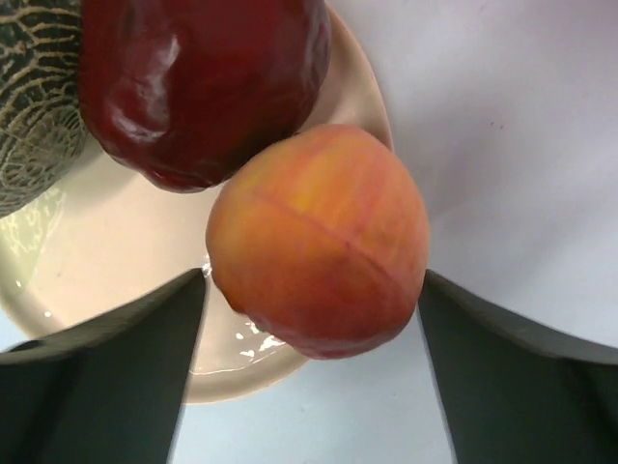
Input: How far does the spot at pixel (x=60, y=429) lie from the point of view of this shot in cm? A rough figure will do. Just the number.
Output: 7
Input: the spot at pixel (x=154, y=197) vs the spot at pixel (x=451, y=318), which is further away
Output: spot at pixel (x=154, y=197)
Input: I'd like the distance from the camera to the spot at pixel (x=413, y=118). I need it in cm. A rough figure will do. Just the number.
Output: 16
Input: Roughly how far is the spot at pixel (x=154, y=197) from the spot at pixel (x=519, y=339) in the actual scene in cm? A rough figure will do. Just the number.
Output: 15
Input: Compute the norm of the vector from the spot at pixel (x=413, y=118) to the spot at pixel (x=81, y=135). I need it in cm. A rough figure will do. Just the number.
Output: 13
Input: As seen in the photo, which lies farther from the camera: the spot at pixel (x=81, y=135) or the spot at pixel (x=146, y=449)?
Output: spot at pixel (x=81, y=135)
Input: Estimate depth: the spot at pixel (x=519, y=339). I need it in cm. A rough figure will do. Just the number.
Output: 8
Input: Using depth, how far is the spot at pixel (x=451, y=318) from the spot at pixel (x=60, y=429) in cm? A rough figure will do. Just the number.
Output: 10
